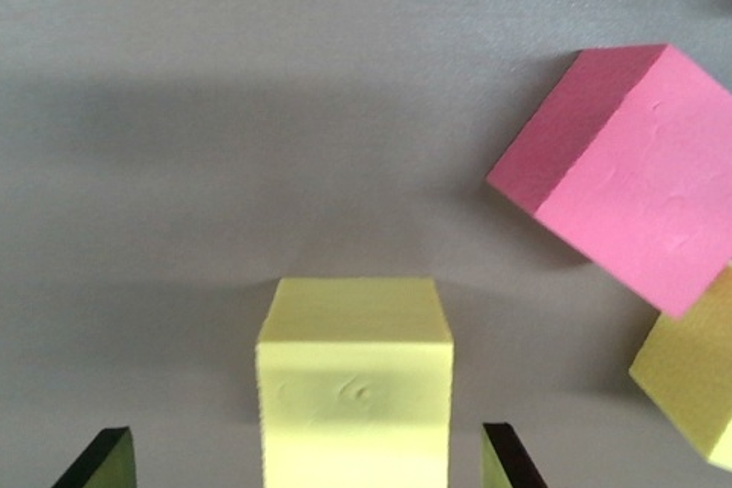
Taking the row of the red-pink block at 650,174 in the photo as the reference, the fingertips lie below it.
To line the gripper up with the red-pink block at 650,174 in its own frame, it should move 9.7 centimetres right and 7.2 centimetres up.
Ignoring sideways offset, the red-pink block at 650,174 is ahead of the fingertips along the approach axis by 1.0 centimetres.
